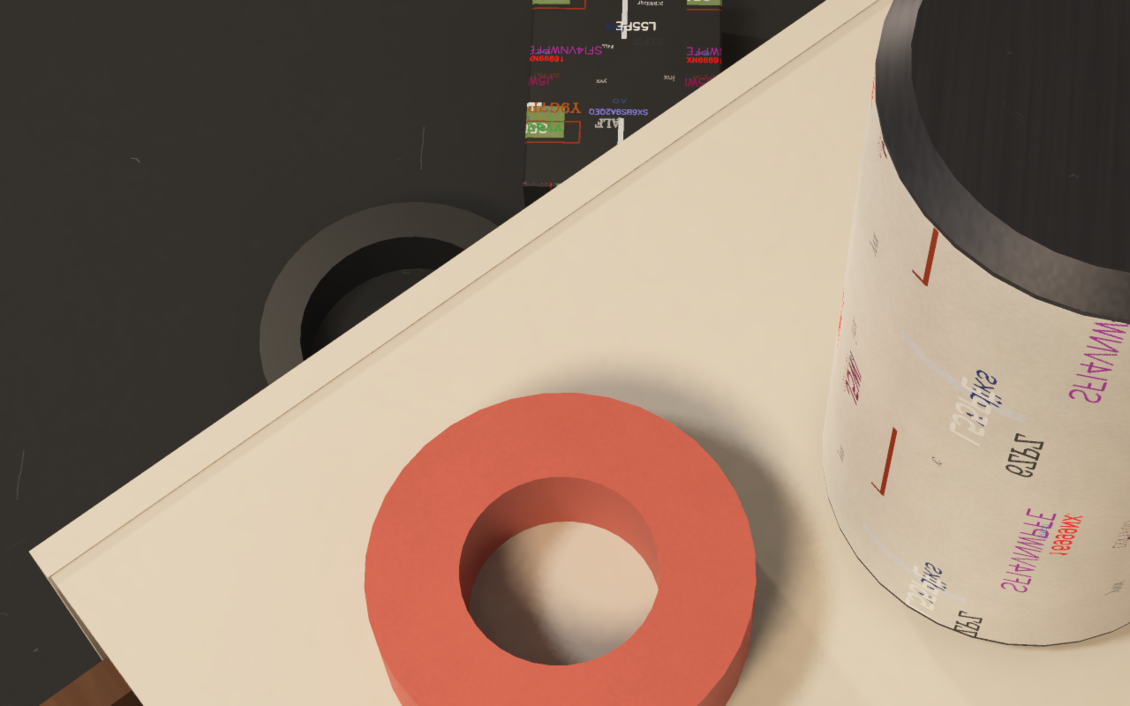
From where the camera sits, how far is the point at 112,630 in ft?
1.26

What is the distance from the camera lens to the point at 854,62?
0.43 metres

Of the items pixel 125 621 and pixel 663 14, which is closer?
pixel 125 621

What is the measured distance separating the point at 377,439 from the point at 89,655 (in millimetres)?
424

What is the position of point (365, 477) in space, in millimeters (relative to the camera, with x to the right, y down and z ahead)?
(-34, 21, 395)

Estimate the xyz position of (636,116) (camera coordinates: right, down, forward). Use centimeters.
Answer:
(2.6, -8.7, 84.5)

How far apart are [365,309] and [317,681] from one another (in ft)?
1.56

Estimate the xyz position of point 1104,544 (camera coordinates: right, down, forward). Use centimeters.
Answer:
(7.8, 2.8, 33.3)

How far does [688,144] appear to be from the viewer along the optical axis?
1.384ft

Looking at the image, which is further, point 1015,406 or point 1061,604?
point 1061,604

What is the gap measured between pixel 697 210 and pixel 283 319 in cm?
42.2

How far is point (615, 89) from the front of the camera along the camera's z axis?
2.790 ft

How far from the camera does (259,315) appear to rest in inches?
33.38

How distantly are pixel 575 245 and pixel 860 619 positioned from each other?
8.5cm

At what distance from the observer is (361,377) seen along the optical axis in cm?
40.3

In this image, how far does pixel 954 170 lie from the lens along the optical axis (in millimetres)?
276

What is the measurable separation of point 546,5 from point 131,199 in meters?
0.17

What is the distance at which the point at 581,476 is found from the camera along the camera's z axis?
37.2 centimetres

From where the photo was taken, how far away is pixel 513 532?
38.7cm

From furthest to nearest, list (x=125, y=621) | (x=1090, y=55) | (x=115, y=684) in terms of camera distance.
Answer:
(x=115, y=684) → (x=125, y=621) → (x=1090, y=55)

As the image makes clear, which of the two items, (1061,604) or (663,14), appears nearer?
(1061,604)

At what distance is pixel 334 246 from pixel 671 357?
44.3 centimetres

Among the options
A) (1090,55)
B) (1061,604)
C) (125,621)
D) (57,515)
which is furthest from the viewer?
(57,515)
